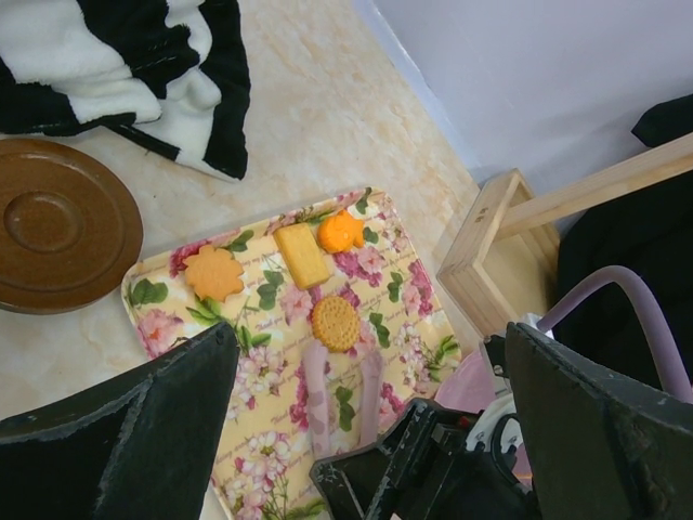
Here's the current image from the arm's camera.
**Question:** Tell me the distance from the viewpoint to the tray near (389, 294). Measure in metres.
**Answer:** That's 0.476 metres.

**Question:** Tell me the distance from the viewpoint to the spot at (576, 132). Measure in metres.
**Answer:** That's 0.625 metres.

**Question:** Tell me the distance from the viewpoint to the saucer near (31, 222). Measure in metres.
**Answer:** That's 0.287 metres.

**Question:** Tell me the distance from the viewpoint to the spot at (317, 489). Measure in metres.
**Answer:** That's 0.356 metres.

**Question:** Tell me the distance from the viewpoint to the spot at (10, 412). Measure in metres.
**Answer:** That's 0.257 metres.

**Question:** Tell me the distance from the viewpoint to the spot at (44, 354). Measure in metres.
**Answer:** That's 0.275 metres.

